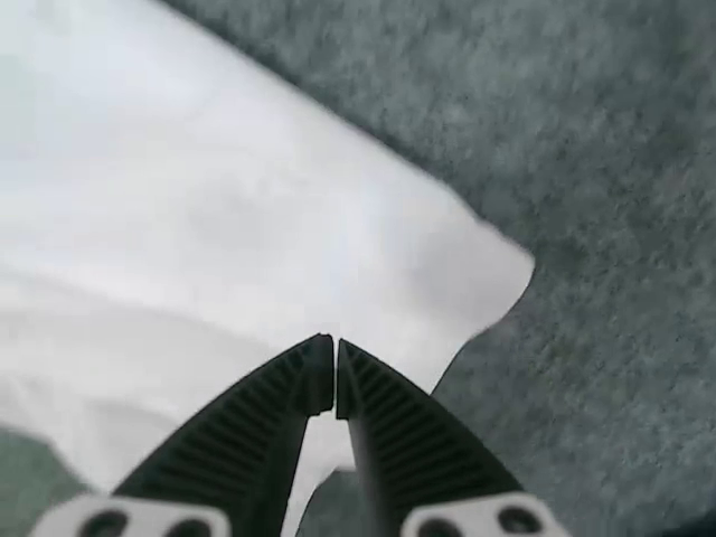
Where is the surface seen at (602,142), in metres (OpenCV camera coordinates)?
(0.076, -0.041, 0.166)

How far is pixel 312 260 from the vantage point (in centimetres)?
17.1

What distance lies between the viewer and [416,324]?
18.1 cm

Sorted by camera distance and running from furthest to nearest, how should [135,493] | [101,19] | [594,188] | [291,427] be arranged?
[594,188], [101,19], [291,427], [135,493]

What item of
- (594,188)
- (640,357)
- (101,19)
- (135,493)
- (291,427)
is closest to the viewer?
(135,493)

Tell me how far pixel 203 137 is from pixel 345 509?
152 millimetres

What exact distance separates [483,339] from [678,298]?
0.241 feet

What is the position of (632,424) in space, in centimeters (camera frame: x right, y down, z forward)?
(10.6, 6.2, 20.3)

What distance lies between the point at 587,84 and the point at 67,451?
0.727ft

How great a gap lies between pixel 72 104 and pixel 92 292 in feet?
0.195

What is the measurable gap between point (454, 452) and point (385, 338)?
0.094 meters

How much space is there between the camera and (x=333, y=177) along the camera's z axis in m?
0.163

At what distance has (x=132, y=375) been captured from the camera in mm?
179

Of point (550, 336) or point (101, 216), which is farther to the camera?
point (550, 336)

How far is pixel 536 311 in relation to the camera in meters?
0.183

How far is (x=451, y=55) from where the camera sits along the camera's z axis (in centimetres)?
15.5

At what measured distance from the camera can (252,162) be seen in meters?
0.159

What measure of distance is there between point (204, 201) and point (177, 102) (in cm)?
3.1

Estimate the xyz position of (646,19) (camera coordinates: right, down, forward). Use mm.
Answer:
(86, -77, 156)

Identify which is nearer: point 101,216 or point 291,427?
point 291,427

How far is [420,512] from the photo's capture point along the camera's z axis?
0.073 metres

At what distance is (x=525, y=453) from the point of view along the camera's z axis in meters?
0.203

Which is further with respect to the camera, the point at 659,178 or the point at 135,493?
the point at 659,178
